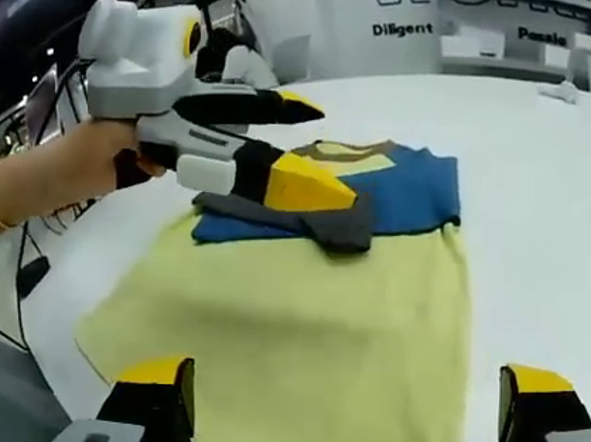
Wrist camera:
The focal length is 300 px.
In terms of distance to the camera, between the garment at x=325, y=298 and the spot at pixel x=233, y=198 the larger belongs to the spot at pixel x=233, y=198.
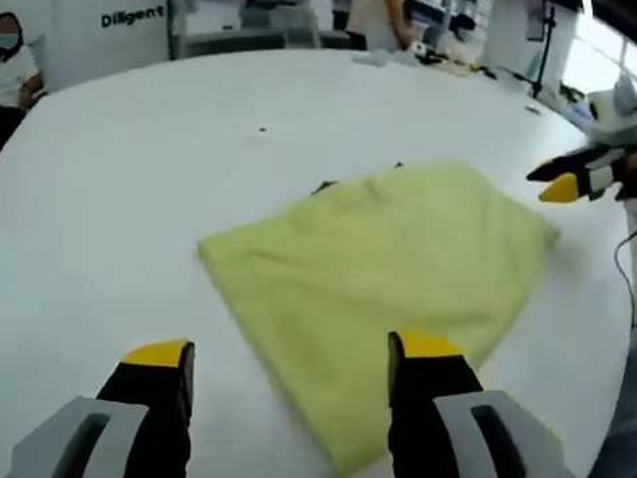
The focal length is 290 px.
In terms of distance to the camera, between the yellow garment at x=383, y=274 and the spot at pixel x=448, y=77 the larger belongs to the spot at pixel x=448, y=77.
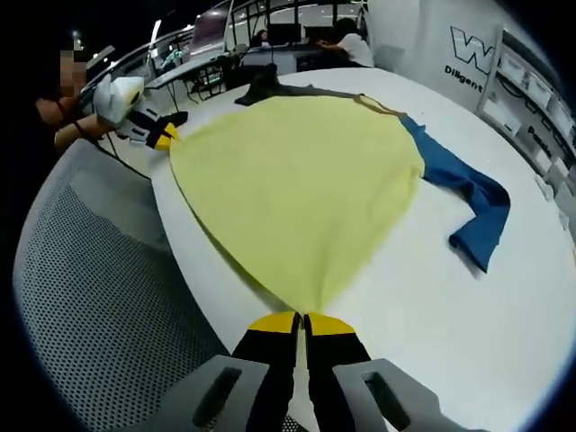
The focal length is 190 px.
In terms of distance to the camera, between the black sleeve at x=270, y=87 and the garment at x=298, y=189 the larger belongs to the black sleeve.
